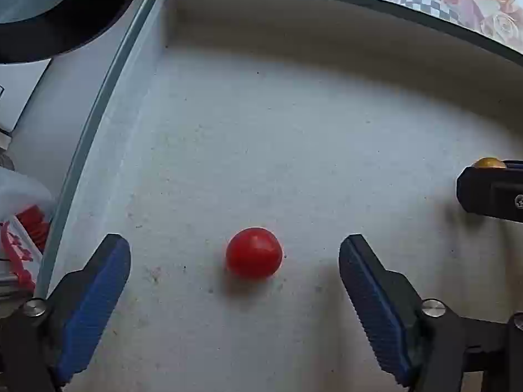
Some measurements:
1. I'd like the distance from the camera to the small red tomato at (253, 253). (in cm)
11.8 cm.
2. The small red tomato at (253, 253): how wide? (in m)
0.021 m.
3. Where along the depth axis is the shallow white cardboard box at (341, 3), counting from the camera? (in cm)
13.7 cm.
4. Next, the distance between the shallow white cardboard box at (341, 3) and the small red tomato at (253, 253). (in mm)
111 mm.
